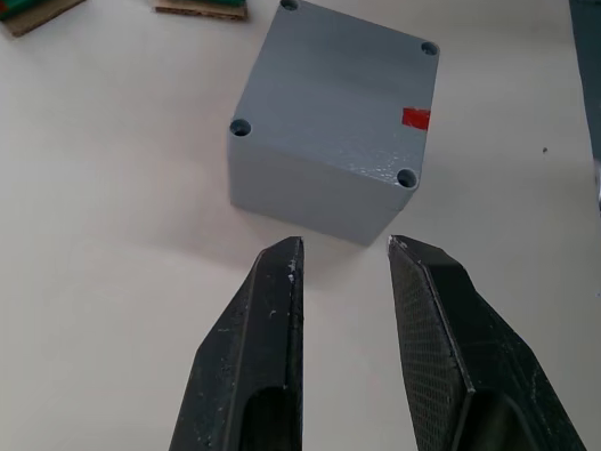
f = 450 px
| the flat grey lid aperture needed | 68 mm |
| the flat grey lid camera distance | 179 mm |
